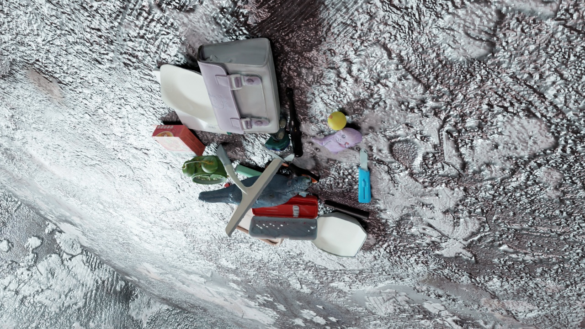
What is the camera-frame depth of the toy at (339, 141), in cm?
94.6
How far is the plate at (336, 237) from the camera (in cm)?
132.3
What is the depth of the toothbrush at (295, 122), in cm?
98.0
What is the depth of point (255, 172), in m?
1.204
